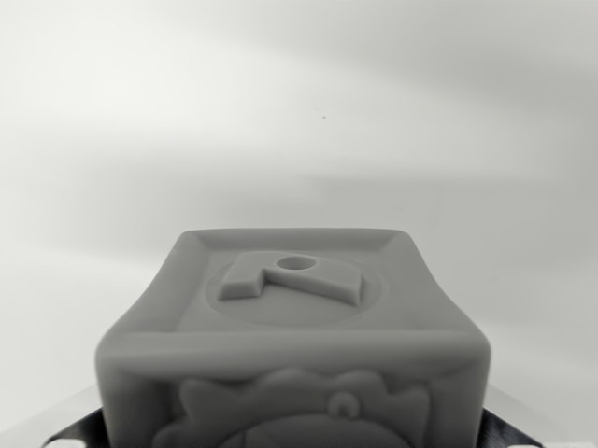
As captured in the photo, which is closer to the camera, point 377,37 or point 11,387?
point 377,37

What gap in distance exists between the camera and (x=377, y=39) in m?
0.154

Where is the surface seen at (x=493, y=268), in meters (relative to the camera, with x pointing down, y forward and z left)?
(0.016, 0.176, -0.069)

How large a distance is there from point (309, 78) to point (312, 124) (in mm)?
15

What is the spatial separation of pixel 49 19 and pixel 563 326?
0.694 feet

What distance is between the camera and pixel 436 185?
167mm

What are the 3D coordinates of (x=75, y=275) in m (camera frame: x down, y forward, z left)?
(0.019, 0.180, 0.087)

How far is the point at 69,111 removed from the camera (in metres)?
0.163

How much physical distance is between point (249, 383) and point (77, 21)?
0.461ft

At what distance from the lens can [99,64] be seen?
0.519 ft

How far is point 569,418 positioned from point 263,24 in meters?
0.192

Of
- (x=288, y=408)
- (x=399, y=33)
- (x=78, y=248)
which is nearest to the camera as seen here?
(x=288, y=408)

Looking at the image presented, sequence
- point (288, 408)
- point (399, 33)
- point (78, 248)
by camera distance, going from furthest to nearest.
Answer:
point (78, 248) > point (399, 33) > point (288, 408)

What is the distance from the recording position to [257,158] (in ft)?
0.544

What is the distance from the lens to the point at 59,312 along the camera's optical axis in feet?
0.603

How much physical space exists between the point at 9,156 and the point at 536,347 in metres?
0.207

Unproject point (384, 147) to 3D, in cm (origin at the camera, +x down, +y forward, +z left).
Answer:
(-2.7, 16.4, -2.7)

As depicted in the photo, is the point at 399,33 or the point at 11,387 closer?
the point at 399,33

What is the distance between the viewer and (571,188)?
16.7 cm

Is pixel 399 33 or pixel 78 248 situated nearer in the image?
pixel 399 33

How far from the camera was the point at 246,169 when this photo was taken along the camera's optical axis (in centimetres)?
16.7

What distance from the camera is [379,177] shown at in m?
0.167

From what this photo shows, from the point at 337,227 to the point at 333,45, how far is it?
0.203ft
